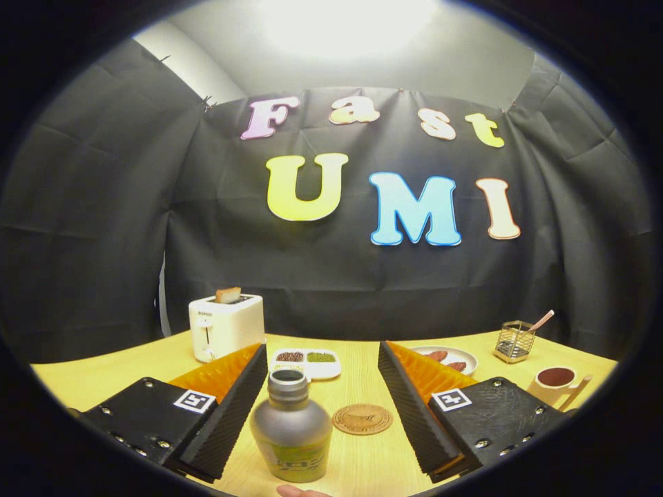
Estimate depth: the round coaster located at (362, 420). Tell me briefly. -> Roughly 0.210 m from the viewpoint.
What's the camera's distance to point (434, 406)? Tell me briefly. -> The depth is 0.061 m.
Next, the distance between point (243, 228) and the round coaster located at (362, 420). Tell me briefly. -> Approximately 0.761 m.
closer to camera: point (220, 303) or point (243, 228)? Tell me briefly. -> Should be point (220, 303).
If I'm looking through this camera, how far away is point (366, 188)? Tell me briefly. -> 0.789 m.
what depth is point (144, 183) at
Tell me briefly. -> 0.657 m from the camera.
Find the depth of point (141, 295). Tell me briefly. -> 0.654 m.
